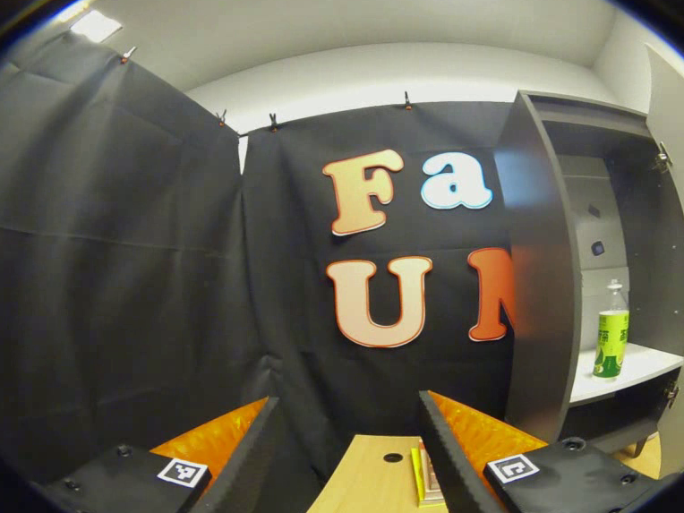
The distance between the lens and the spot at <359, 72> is 130 cm.
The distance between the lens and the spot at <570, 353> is 33 cm.
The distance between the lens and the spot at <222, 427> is 10 cm.
